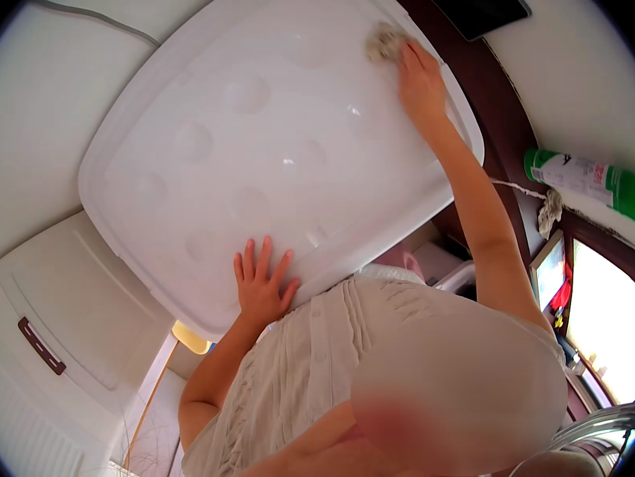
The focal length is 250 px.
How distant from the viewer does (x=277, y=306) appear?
438mm

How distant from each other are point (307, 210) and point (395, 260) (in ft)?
1.014

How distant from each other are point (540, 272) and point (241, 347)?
2.569ft

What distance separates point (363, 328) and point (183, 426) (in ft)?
1.149

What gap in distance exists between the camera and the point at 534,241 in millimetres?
459

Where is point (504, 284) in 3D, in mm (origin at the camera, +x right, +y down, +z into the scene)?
(239, 56, 240)

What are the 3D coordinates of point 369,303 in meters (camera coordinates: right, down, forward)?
(0.072, 0.089, 0.326)

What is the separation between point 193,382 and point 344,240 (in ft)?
1.224

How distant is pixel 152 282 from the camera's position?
1.473 ft

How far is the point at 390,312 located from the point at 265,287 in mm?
232

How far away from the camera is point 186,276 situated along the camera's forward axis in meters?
0.445

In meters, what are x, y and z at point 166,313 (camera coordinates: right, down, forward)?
(-0.387, 0.188, 0.517)

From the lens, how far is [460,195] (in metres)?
0.324

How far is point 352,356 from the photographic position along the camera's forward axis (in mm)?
252

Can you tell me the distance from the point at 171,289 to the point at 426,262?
3.946 feet

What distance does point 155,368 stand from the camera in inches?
41.56

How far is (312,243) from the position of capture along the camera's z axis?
43.7 centimetres

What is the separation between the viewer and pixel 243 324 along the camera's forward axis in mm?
433
